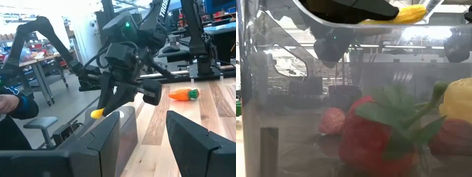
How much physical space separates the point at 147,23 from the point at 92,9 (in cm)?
443.4

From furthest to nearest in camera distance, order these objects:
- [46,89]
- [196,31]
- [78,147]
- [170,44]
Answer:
1. [46,89]
2. [170,44]
3. [196,31]
4. [78,147]

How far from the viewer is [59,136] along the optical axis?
393mm

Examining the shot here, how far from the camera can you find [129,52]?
0.30 metres

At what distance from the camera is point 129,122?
0.33m

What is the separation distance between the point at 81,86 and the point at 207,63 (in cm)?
62.3

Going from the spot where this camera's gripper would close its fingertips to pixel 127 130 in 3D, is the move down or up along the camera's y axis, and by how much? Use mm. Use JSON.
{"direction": "down", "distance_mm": 66}

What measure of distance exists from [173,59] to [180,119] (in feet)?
3.27

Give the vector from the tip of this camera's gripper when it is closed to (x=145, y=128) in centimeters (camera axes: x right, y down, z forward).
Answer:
(5.5, 8.7, 31.0)

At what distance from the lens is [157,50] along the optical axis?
0.40 metres

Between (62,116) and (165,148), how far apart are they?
271.8 cm

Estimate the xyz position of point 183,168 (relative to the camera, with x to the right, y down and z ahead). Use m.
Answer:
(0.035, 0.042, 0.082)

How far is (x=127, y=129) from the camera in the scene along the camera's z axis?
1.036 ft

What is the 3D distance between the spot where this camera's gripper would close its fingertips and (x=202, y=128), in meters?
0.04

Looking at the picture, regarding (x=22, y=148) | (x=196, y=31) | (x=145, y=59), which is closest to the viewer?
(x=145, y=59)

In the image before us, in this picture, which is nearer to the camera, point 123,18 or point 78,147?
point 78,147

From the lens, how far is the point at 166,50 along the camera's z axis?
1047mm

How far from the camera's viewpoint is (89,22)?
430.6 centimetres

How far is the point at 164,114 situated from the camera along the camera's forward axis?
46.0cm

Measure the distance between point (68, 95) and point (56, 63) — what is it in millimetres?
848

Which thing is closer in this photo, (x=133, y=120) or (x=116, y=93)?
(x=116, y=93)

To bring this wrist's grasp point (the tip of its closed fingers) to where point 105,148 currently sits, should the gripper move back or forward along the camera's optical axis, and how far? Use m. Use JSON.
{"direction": "back", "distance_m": 0.038}

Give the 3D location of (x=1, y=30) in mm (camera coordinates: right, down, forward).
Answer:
(-2960, -1488, 4259)

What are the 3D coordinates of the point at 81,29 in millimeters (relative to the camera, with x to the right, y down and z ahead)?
(-961, -1567, 4300)

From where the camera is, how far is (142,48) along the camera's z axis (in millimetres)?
371

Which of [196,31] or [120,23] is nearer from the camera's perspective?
[120,23]

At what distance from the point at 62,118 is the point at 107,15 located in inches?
92.75
